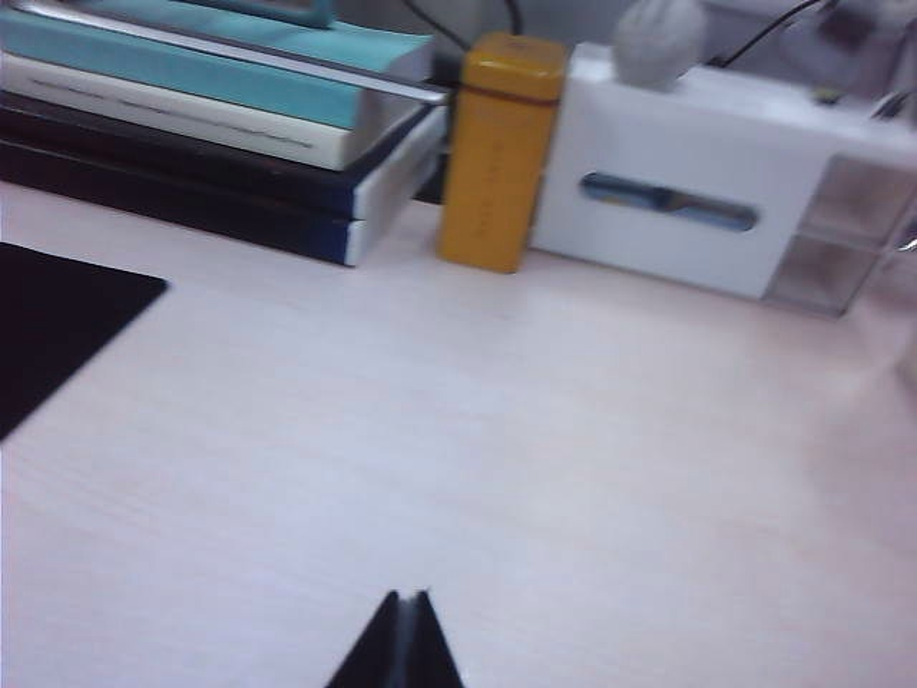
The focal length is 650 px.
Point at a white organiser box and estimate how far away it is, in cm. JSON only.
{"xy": [734, 185], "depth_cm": 42.7}
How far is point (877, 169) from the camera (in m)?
0.41
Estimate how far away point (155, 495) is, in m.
0.26
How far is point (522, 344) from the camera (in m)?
0.38
